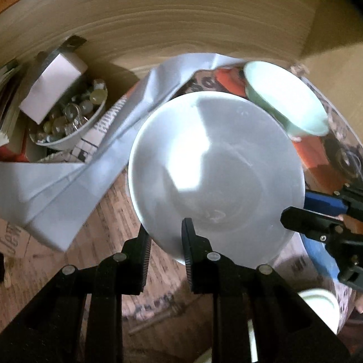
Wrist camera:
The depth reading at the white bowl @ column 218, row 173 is 16.2 centimeters.
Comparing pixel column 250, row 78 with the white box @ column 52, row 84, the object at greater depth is pixel column 250, row 78.
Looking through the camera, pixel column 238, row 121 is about 14.9 centimeters away.
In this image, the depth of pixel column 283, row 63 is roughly 25.9 centimeters.
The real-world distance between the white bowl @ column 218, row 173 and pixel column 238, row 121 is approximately 5.4 centimeters.
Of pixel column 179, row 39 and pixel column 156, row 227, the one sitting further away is pixel column 179, row 39.
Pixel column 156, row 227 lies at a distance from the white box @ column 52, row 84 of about 15.8 centimeters.
